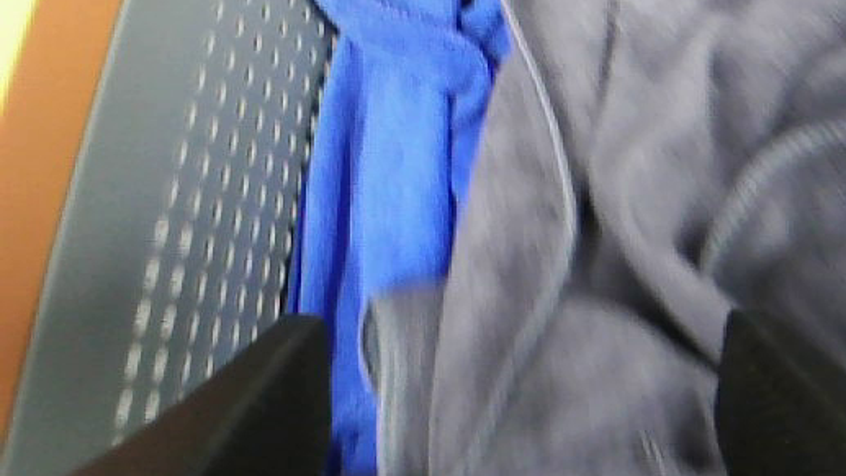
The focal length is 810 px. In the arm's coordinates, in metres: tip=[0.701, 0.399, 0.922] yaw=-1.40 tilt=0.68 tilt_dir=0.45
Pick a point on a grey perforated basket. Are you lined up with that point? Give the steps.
Grey perforated basket: pixel (169, 259)
Where the gripper would land, going straight down: (586, 381)
Gap right in the image ≈ -0.101 m
Gap up in the image ≈ 0.029 m
Image right, in the arm's axes = (cos(yaw), sin(yaw)) = (cos(-1.40), sin(-1.40)) = (0.170, -0.985)
Image up, in the arm's axes = (-sin(yaw), cos(yaw)) = (0.985, 0.170)
Move = gap right · image right + gap up · image up = -0.101 · (0.170, -0.985) + 0.029 · (0.985, 0.170) = (0.011, 0.104) m
New position = tip + move = (0.701, 0.399) + (0.011, 0.104) = (0.712, 0.503) m
Distance to move = √(0.011² + 0.104²) = 0.105 m
Lined up (within 0.02 m)? 0.105 ≥ 0.02, so no
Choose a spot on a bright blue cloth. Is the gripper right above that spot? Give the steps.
Bright blue cloth: pixel (423, 38)
Where the gripper would land, going straight down: (586, 381)
Gap right in the image ≈ -0.053 m
Gap up in the image ≈ 0.106 m
Image right, in the arm's axes = (cos(yaw), sin(yaw)) = (cos(-1.40), sin(-1.40)) = (0.170, -0.985)
Image up, in the arm's axes = (-sin(yaw), cos(yaw)) = (0.985, 0.170)
Move = gap right · image right + gap up · image up = -0.053 · (0.170, -0.985) + 0.106 · (0.985, 0.170) = (0.095, 0.070) m
New position = tip + move = (0.701, 0.399) + (0.095, 0.070) = (0.796, 0.469) m
Distance to move = √(0.095² + 0.070²) = 0.118 m
Lined up (within 0.02 m)? 0.118 ≥ 0.02, so no
